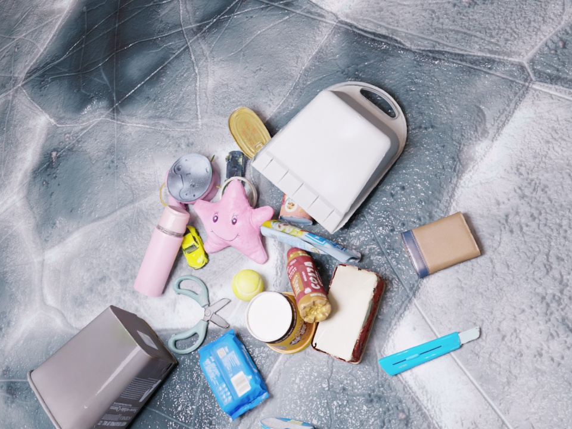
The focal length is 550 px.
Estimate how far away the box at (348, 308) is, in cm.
99.4
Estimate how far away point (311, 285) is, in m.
0.996
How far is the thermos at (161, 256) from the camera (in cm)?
120.7
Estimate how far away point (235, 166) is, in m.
1.200
